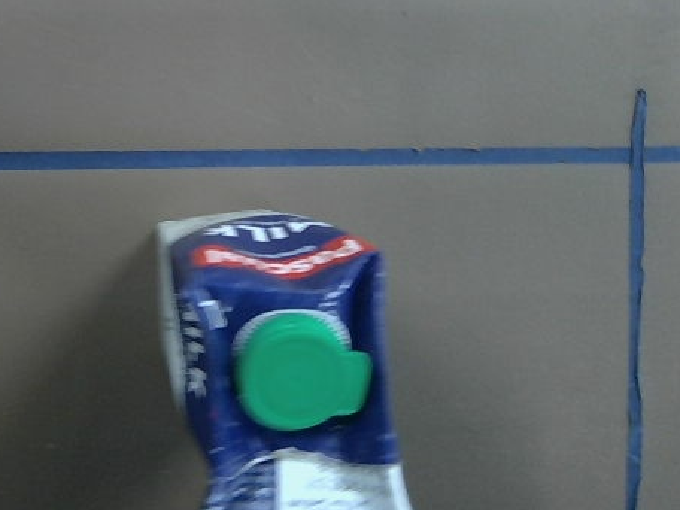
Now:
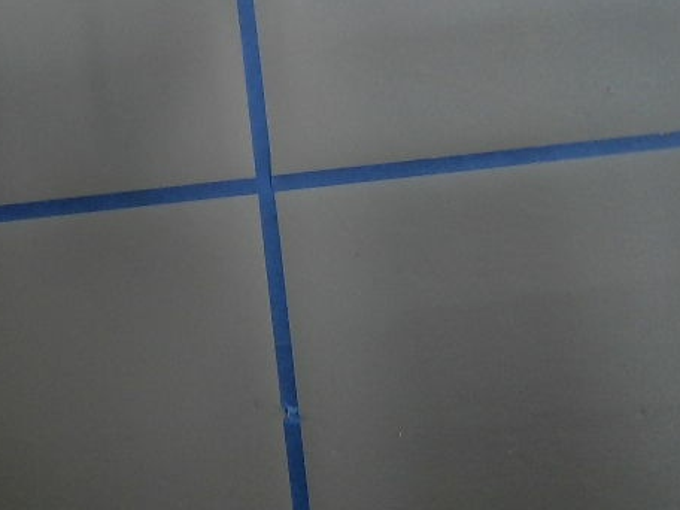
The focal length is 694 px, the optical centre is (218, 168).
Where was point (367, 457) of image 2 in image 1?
[13, 467]
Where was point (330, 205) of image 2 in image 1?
[0, 190]
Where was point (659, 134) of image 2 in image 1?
[359, 152]
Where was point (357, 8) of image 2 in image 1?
out of view
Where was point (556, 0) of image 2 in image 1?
[266, 0]
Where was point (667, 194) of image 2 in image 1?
[361, 214]
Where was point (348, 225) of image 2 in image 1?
[17, 215]
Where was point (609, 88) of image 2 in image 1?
[311, 98]
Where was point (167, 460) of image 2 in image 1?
out of view
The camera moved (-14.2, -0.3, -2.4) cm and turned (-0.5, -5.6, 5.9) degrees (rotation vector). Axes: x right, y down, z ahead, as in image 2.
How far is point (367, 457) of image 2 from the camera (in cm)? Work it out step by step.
Match in image 1: (13, 467)
Lens distortion: small
With the camera's turn undone = (13, 467) rotated by (0.5, 5.6, -5.9) degrees = (116, 469)
Disparity in x = 116 - 367 = -251 px
Pixels from centre = 116 - 218 = -102 px
Depth = (focal length * move right - pixels from centre * move ahead) / disparity = (694 * (-14.2) - (-102) * (-2.4)) / (-251) = (-9854.8 - 244.8) / (-251) = -10099.6 / (-251) = 40.2 cm
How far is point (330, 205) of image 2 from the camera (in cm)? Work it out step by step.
Match in image 1: (0, 190)
Lens distortion: small
With the camera's turn undone = (0, 190) rotated by (0.5, 5.6, -5.9) degrees = (75, 202)
Disparity in x = 75 - 330 = -255 px
Pixels from centre = 75 - 218 = -143 px
Depth = (focal length * move right - pixels from centre * move ahead) / disparity = (694 * (-14.2) - (-143) * (-2.4)) / (-255) = (-9854.8 - 343.2) / (-255) = -10198 / (-255) = 40.0 cm
